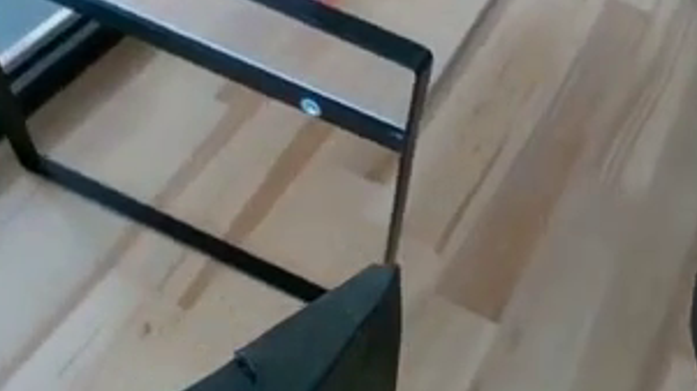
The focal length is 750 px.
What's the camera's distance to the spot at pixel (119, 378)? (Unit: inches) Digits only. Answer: 14.1
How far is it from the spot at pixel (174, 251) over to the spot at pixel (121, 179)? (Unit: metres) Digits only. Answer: 0.054
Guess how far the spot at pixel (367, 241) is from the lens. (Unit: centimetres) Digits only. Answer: 40.2
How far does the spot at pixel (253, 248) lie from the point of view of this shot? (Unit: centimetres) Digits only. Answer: 39.8
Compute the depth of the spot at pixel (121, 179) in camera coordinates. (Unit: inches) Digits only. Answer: 16.5
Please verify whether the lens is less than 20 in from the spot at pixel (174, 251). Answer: yes
